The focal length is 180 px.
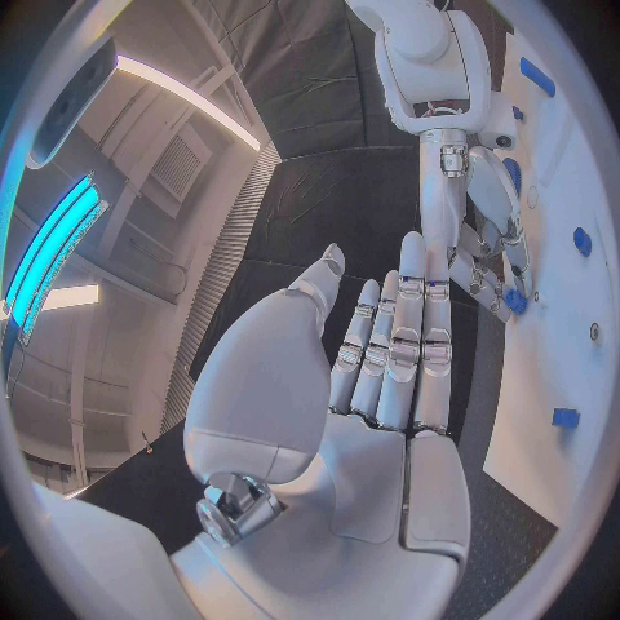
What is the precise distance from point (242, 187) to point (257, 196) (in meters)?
0.357

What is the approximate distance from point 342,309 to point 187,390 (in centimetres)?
125.1

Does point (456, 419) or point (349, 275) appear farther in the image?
point (349, 275)

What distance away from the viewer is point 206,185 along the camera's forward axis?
1525mm

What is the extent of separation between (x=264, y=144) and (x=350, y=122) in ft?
3.901

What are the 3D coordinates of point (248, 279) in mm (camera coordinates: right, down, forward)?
(-400, -160, 1031)

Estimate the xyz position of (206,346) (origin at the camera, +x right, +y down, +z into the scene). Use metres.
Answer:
(-0.690, 0.181, 0.993)

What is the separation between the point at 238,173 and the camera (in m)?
1.611

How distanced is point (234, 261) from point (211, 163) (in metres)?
1.288

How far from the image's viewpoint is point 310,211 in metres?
0.968

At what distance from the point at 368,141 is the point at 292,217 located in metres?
0.708

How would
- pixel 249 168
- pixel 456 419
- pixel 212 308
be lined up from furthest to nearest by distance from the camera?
1. pixel 249 168
2. pixel 212 308
3. pixel 456 419

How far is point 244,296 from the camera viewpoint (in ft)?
3.283

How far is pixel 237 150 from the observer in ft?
5.498

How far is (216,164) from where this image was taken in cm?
158.9

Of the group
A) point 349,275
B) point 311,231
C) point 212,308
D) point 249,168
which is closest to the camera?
point 349,275

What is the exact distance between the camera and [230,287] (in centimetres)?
108.1

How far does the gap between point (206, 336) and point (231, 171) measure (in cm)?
154.5

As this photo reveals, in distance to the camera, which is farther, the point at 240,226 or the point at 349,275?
the point at 240,226

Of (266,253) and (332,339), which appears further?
(266,253)

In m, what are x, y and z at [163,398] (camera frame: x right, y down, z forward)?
(-1.380, 0.641, 1.184)

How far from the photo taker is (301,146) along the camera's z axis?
3.678 feet

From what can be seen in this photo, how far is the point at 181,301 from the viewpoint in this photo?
1.342 m
